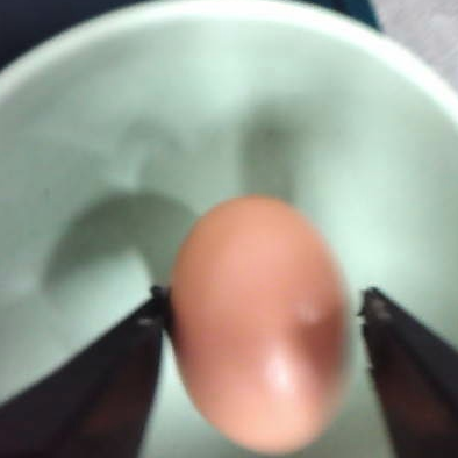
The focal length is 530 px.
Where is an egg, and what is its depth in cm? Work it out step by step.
Location: (258, 294)
Opposite edges: (172, 324), (345, 324)
Size in pixels = 345 - 172 = 173 px
Physical size ≈ 3.7 cm
Distance = focal length × physical size / size in pixels = 530 × 3.7 / 173 = 11.3 cm
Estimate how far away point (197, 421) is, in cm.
14.7
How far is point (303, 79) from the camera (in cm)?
12.0
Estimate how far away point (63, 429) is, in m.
0.073
